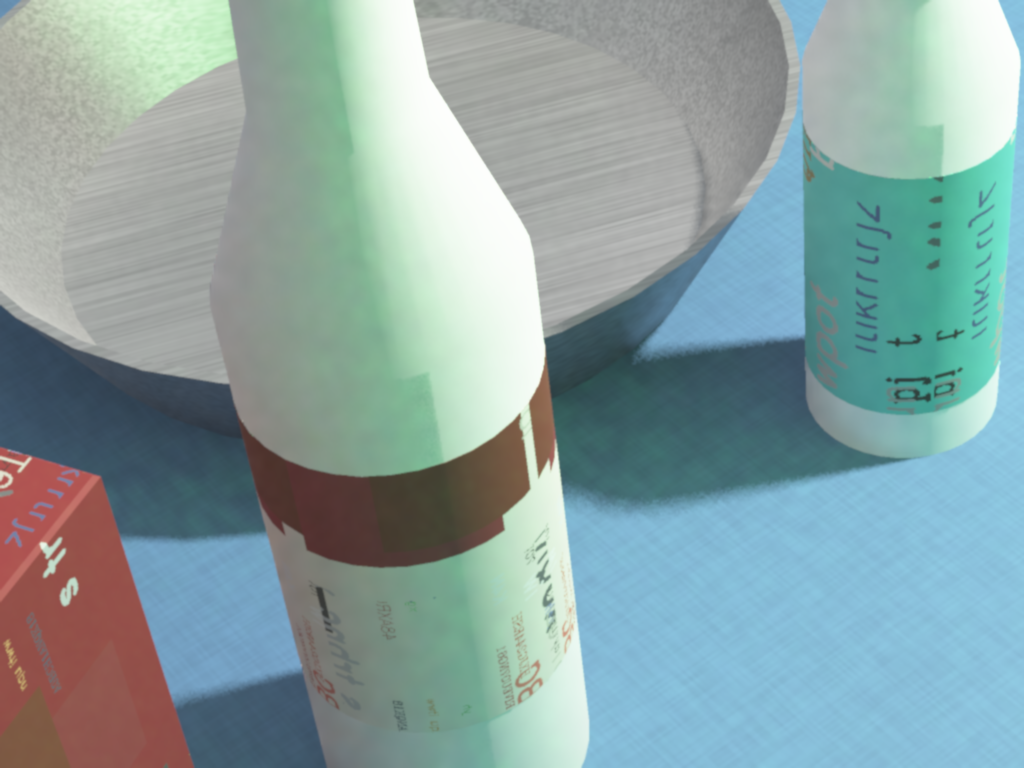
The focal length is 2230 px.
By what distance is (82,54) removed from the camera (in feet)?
2.21

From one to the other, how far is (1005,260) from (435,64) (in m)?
0.22

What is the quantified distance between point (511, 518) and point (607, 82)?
0.28m

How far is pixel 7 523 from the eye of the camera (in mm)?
355

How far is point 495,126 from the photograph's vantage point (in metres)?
0.66

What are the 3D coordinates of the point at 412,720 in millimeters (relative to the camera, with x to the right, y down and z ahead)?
(-20, 68, 453)

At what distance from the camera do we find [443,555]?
420 mm

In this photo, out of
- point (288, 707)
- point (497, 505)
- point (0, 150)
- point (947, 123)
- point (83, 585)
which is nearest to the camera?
point (83, 585)

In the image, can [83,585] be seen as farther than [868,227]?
No

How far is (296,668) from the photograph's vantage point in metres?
0.52

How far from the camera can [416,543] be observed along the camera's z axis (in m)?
0.42

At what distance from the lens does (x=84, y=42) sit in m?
0.67

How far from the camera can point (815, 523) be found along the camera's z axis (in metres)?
0.54

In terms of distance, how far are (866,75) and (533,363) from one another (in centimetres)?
11.9

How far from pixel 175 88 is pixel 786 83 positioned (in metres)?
0.20

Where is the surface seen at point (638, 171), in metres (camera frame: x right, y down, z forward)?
(0.036, -0.061, 0.641)

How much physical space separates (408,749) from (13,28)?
11.60 inches

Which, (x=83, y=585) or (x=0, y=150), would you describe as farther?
(x=0, y=150)

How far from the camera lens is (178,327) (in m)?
0.61

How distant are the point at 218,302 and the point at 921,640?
0.20 metres

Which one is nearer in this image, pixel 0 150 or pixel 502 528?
pixel 502 528

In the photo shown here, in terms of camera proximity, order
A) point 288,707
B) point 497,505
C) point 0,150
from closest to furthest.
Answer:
point 497,505 < point 288,707 < point 0,150

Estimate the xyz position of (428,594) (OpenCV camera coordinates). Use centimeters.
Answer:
(-1.6, 4.0, 42.7)
